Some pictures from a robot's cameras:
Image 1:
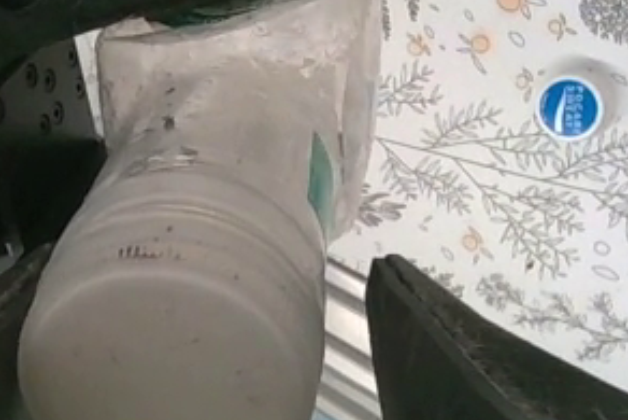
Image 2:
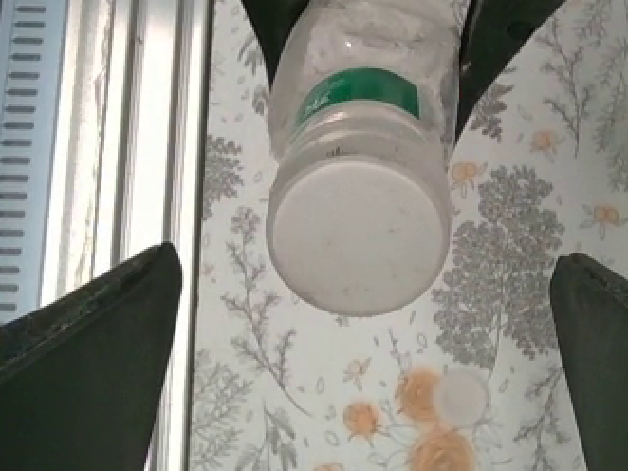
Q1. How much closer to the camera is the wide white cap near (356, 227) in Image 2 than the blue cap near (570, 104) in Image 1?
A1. 7.9 in

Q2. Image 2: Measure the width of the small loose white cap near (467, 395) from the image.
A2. around 1.3 in

